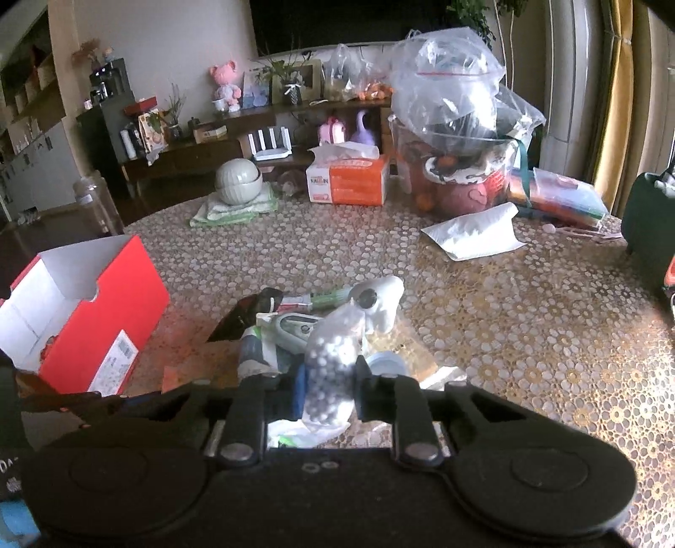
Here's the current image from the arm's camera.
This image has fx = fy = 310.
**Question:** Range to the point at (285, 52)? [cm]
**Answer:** 149.2

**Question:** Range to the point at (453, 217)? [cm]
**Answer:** 45.3

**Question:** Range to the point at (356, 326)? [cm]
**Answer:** 13.6

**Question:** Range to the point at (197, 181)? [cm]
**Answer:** 210.4

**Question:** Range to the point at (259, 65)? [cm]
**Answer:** 161.1

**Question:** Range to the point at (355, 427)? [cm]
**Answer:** 23.9

